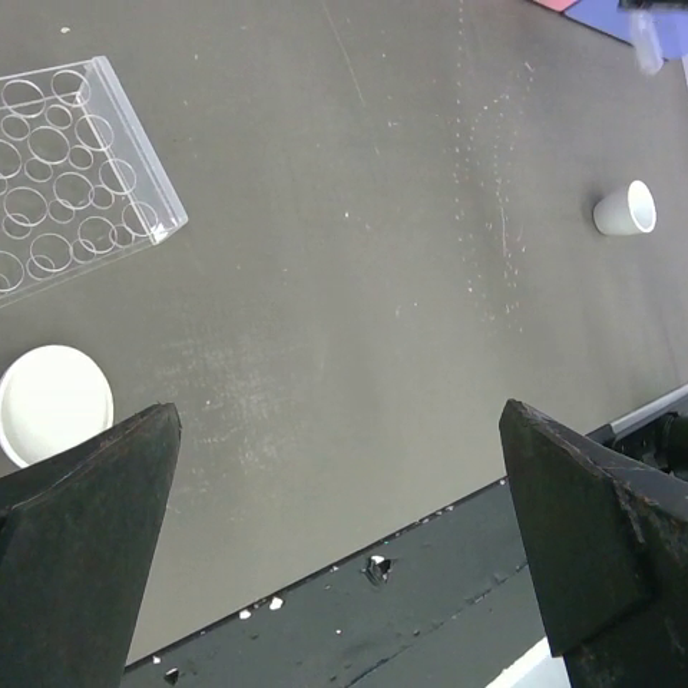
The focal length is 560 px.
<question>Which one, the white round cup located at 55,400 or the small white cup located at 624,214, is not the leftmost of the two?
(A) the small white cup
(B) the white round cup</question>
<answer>(A) the small white cup</answer>
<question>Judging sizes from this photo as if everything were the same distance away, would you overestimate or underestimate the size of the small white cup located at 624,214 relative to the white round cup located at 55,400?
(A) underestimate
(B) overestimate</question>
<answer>(A) underestimate</answer>
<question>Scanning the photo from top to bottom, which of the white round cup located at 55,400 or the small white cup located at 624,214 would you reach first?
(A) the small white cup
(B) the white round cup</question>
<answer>(A) the small white cup</answer>
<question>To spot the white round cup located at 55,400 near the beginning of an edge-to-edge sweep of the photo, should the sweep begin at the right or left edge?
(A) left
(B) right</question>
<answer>(A) left</answer>
